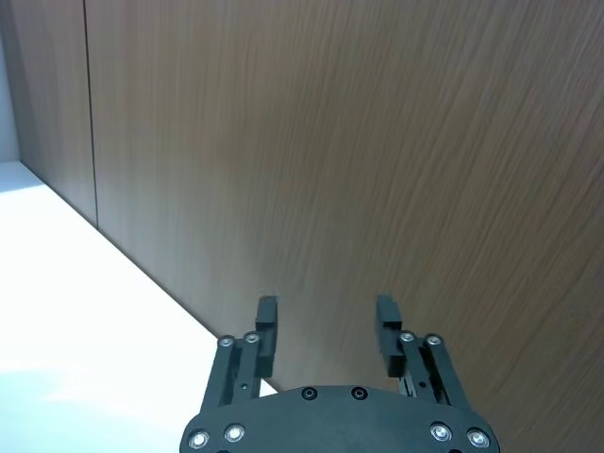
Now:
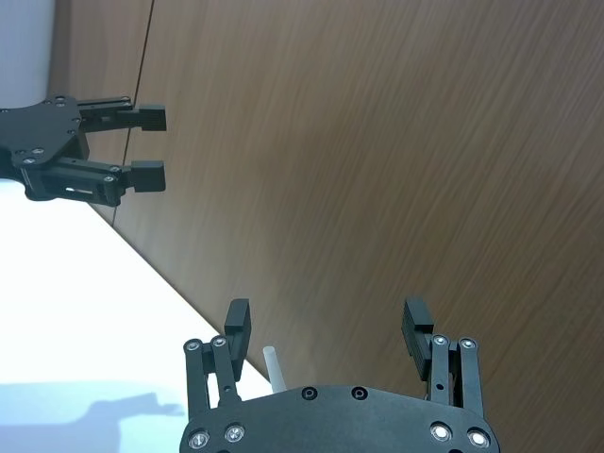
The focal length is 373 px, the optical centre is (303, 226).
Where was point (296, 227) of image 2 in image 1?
[270, 218]
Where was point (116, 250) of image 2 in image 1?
[101, 253]
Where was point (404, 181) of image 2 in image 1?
[380, 156]
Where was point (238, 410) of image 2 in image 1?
on the gripper
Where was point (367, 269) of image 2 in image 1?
[351, 262]
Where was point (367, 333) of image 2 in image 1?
[359, 332]
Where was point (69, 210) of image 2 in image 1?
[50, 215]
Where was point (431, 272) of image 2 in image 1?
[423, 263]
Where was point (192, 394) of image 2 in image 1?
on the gripper
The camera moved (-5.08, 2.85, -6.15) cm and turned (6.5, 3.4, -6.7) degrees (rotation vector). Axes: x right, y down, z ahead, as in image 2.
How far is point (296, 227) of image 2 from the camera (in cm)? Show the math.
Match in image 1: (270, 218)
Lens distortion: small
Without the rotation = (270, 218) rotated by (-6.5, -3.4, 6.7) degrees = (246, 255)
Disparity in x = 246 - 296 = -50 px
Pixels from centre = 246 - 303 = -57 px
Depth = (focal length * move right - pixels from centre * move ahead) / disparity = (373 * (-5.08) - (-57) * (-6.15)) / (-50) = (-1894.84 - 350.55) / (-50) = -2245.39 / (-50) = 44.9 cm
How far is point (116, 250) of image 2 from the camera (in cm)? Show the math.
Match in image 1: (101, 253)
Lens distortion: small
Without the rotation = (101, 253) rotated by (-6.5, -3.4, 6.7) degrees = (64, 271)
Disparity in x = 64 - 116 = -52 px
Pixels from centre = 64 - 303 = -239 px
Depth = (focal length * move right - pixels from centre * move ahead) / disparity = (373 * (-5.08) - (-239) * (-6.15)) / (-52) = (-1894.84 - 1469.85) / (-52) = -3364.69 / (-52) = 64.7 cm
